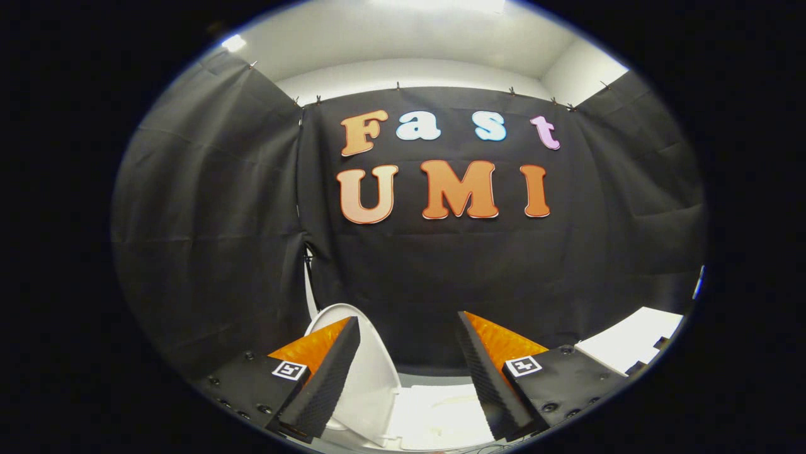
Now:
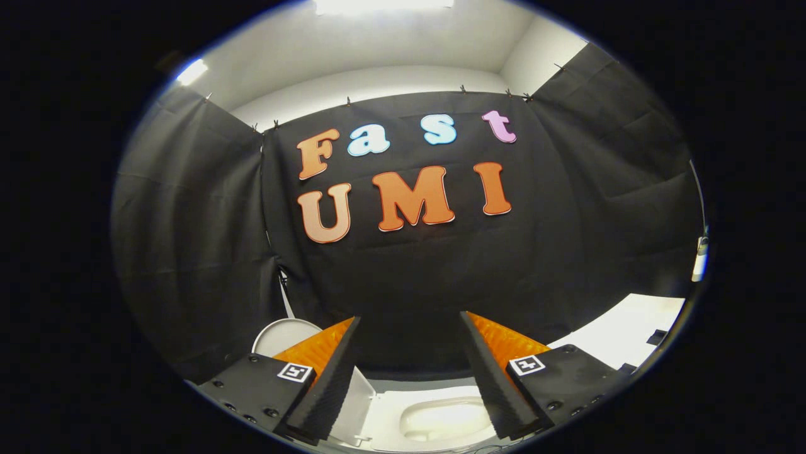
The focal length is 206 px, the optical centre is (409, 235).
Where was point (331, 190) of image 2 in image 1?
[376, 170]
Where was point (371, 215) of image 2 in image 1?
[416, 200]
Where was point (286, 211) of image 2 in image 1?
[320, 187]
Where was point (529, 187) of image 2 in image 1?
[567, 194]
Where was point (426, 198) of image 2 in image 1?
[473, 191]
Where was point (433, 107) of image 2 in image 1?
[484, 104]
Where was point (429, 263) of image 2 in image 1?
[467, 256]
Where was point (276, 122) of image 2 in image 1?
[318, 98]
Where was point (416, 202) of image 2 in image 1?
[463, 193]
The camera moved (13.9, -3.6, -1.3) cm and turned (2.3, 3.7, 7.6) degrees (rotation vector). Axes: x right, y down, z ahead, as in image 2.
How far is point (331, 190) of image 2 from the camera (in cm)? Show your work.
Match in image 1: (376, 170)
Lens distortion: too large to triangulate
Estimated depth ≈ 108.8 cm
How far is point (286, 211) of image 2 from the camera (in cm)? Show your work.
Match in image 1: (320, 187)
Lens distortion: too large to triangulate
Estimated depth ≈ 114.7 cm
